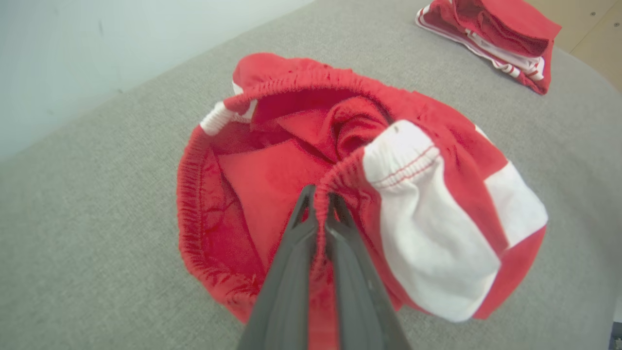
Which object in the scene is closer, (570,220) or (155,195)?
(155,195)

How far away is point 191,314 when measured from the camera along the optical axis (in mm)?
133

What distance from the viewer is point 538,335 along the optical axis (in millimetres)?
153

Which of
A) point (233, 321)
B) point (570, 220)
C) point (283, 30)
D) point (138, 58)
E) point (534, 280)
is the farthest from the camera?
point (138, 58)

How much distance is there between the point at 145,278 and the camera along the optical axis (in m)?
0.14

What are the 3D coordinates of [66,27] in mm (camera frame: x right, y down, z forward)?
(-315, -201, 276)

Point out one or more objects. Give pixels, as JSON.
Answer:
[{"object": "gathered red hem", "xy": [320, 204]}, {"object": "garment", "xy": [437, 209]}]

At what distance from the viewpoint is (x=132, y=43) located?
34.5 cm

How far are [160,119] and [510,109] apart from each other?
36.3 cm

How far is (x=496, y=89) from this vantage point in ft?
0.84

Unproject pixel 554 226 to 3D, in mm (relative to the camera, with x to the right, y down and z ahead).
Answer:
(213, 38, 195)

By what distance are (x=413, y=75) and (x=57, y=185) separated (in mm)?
346

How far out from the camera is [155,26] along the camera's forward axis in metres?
0.35

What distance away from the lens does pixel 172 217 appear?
0.539 ft

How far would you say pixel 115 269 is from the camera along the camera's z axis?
14.3 centimetres

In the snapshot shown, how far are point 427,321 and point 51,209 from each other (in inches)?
10.87

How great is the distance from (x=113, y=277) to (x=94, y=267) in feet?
0.05

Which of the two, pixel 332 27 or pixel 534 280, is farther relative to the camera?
pixel 332 27
